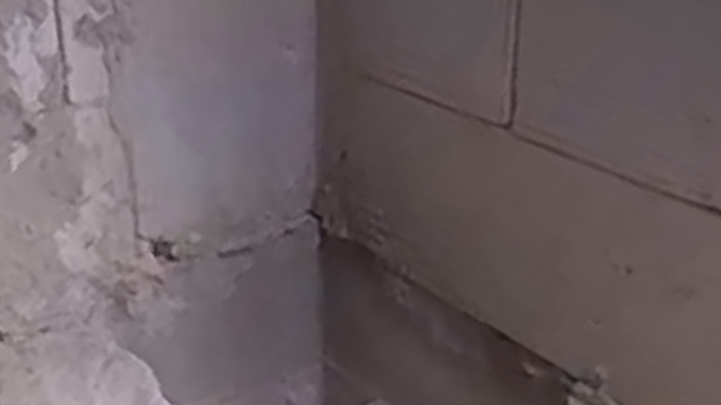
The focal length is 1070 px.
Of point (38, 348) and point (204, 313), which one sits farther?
point (204, 313)

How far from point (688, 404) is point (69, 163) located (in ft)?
1.93

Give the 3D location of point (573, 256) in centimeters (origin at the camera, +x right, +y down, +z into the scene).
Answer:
(17.5, 4.4, 88.4)

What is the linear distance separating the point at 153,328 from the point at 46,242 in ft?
0.57

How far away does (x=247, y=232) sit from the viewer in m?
1.16

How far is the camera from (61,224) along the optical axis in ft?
3.33

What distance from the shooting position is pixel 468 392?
41.85 inches

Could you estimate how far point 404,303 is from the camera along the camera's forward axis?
111.6cm

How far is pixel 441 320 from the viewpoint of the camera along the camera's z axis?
106.7 cm

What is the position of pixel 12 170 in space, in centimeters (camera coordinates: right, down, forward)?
(-31.3, -2.9, 95.5)

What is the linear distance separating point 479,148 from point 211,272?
1.149ft

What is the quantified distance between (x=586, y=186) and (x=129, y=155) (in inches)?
17.66

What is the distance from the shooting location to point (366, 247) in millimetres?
1139

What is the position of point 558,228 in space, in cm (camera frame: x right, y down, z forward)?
(16.4, 2.1, 89.3)

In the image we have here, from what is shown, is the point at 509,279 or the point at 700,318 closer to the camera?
the point at 700,318

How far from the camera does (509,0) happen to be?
2.947ft

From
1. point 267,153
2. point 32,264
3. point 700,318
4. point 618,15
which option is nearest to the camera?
point 700,318

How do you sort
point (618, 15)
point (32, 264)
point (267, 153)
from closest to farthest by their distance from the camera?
point (618, 15) → point (32, 264) → point (267, 153)

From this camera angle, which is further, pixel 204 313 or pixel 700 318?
pixel 204 313

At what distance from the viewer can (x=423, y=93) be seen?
1021 mm

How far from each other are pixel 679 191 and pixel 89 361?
0.54m

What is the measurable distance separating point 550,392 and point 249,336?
0.40m

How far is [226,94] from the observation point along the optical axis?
108.9 cm
